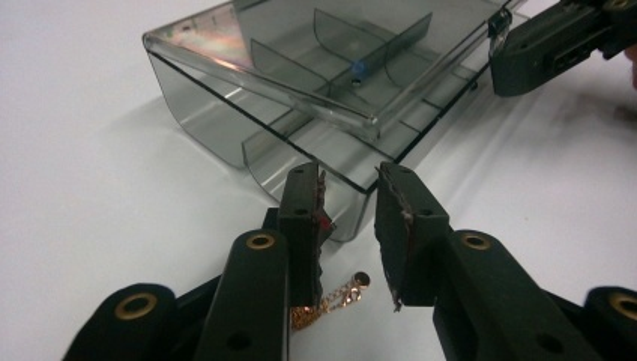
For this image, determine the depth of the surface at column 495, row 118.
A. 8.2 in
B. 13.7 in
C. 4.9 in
A. 8.2 in
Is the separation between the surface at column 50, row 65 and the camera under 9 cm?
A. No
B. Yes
A. No
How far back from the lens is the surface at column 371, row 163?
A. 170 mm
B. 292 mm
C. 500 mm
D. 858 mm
A. 170 mm
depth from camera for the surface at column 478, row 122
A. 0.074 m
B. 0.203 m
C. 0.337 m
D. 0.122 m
B. 0.203 m
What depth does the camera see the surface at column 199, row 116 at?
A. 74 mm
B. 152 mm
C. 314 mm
B. 152 mm
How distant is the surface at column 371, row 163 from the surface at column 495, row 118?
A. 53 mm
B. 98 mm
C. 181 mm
B. 98 mm
